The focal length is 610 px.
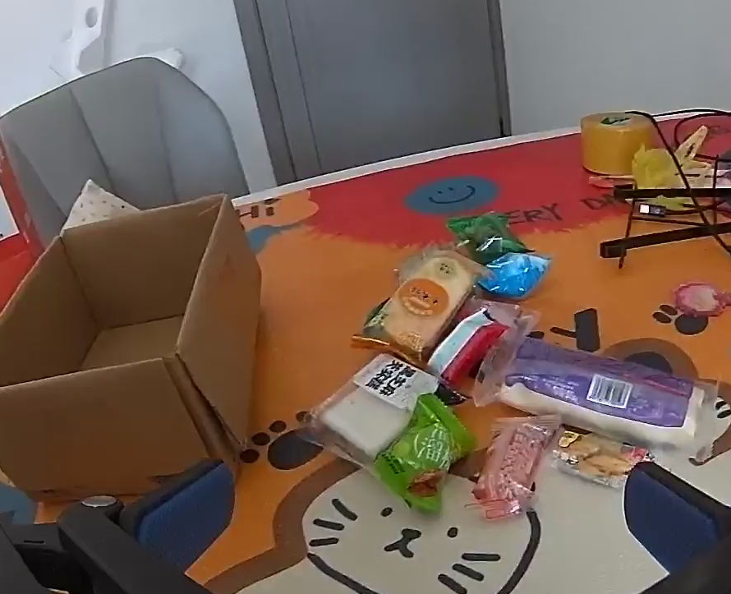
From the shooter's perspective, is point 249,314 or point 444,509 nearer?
point 444,509

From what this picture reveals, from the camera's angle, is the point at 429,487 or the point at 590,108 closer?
the point at 429,487

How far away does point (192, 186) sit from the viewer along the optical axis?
1.134 metres

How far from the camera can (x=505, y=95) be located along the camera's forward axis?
7.046 ft

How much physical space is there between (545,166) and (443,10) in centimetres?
156.7

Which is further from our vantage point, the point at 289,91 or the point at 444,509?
the point at 289,91

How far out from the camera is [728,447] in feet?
0.960

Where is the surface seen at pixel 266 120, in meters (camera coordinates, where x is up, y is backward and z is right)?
(0.619, -2.084, -0.355)

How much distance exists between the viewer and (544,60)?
1.718m

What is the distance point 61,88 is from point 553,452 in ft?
3.683

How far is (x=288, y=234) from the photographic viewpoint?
62.0 centimetres

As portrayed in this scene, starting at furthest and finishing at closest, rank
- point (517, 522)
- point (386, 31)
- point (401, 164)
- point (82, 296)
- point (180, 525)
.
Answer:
point (386, 31) → point (401, 164) → point (82, 296) → point (517, 522) → point (180, 525)

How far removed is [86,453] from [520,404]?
25.2 centimetres

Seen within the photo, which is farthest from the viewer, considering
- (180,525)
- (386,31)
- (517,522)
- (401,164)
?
(386,31)

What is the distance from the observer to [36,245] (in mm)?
646

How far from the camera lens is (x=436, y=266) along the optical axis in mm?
409

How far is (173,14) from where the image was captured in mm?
1835

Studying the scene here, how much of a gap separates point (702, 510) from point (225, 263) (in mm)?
359

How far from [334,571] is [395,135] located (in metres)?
2.033

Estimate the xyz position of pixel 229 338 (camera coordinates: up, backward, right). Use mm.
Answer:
(-25, -375, -85)

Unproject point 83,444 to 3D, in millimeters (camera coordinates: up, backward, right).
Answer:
(-82, -318, -163)

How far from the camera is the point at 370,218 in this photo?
0.615 metres

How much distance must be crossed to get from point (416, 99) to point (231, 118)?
0.657m
